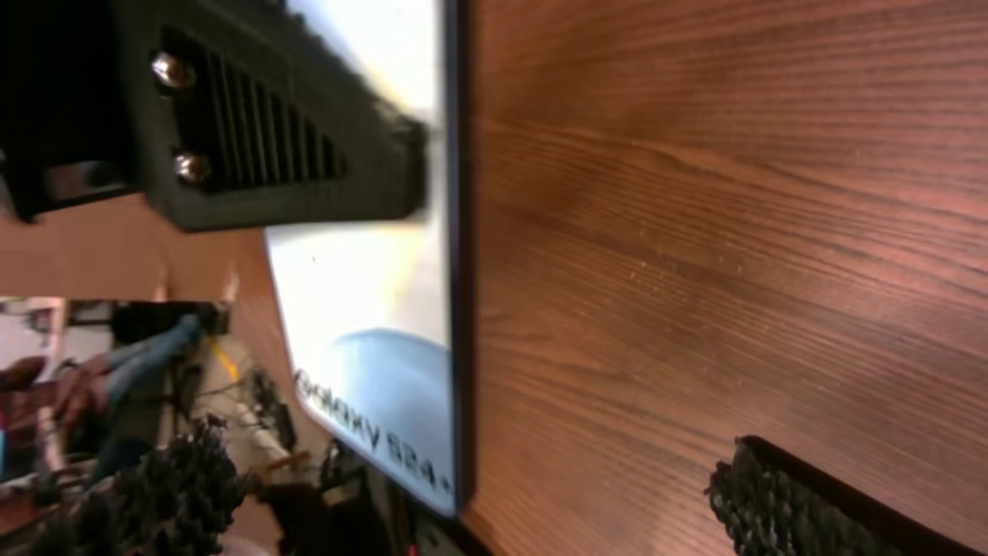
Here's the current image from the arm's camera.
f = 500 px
Sighting down the gripper, is the phone within 4.7 cm of that line? (Y/N)

Y

Compute the distance along the gripper's forward axis from the finger tips to the phone. (Unit: centimetres) Just the number.

3.0

